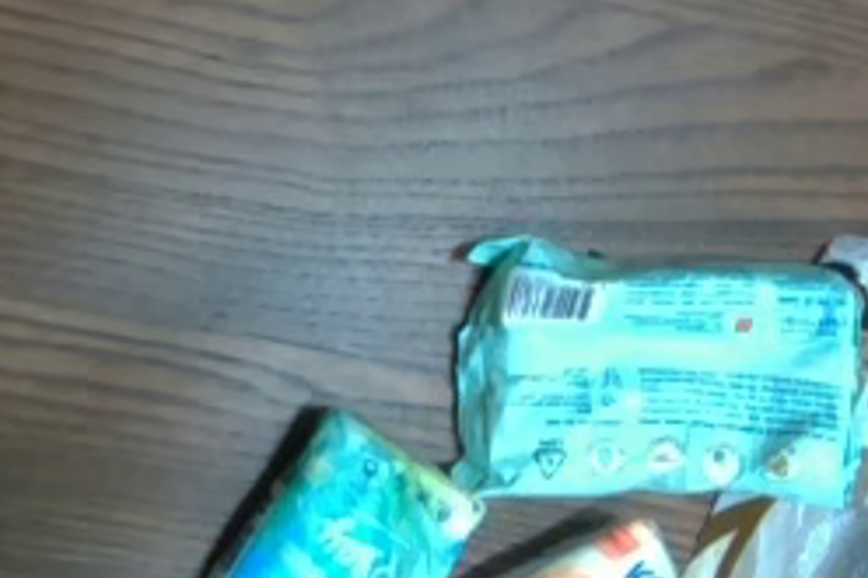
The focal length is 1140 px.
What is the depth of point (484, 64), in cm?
35.2
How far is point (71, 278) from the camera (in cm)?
32.9
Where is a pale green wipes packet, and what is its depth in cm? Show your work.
Location: (656, 380)
Endpoints: (456, 364), (855, 381)
Size in pixels = √((855 - 456)² + (381 - 364)²) = 399 px
Actual size ≈ 11.6 cm
Distance from the camera = focal length × actual size / size in pixels = 1140 × 11.6 / 399 = 33.1 cm
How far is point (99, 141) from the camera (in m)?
0.331
